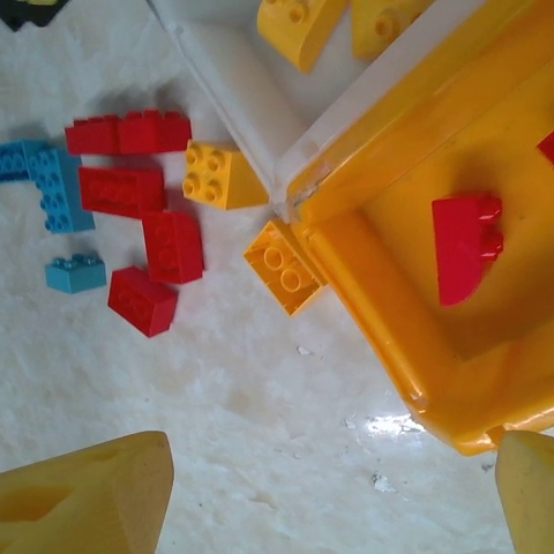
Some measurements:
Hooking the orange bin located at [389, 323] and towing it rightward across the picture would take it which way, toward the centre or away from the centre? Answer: away from the centre
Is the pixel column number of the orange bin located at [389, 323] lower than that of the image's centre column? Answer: no
